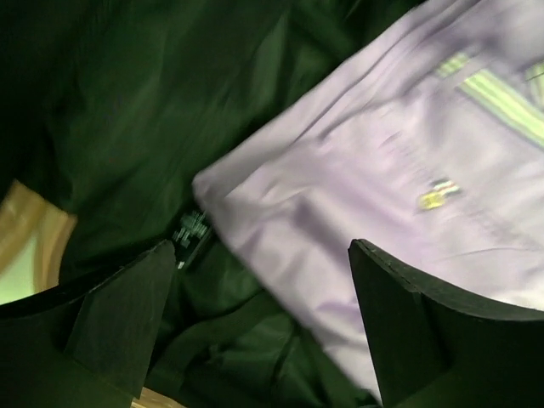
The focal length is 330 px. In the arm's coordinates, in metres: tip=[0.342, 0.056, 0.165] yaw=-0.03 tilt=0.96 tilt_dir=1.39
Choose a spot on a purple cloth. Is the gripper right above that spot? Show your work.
Purple cloth: pixel (382, 170)
Spot straight below the gripper: (238, 237)
Error right in the image ≈ 0.116 m
Error up in the image ≈ 0.053 m
Image right, in the arm's axes = (cos(yaw), sin(yaw)) = (cos(-0.03), sin(-0.03)) = (1.000, -0.030)
Image up, in the arm's axes = (-sin(yaw), cos(yaw)) = (0.030, 1.000)
Move = error right × image right + error up × image up = 0.116 × (1.000, -0.030) + 0.053 × (0.030, 1.000) = (0.118, 0.050) m
Goal = tip + move = (0.342, 0.056) + (0.118, 0.050) = (0.460, 0.106) m
Length of the move = √(0.118² + 0.050²) = 0.128 m
Lined up (within 0.02 m)? 0.128 ≥ 0.02, so no
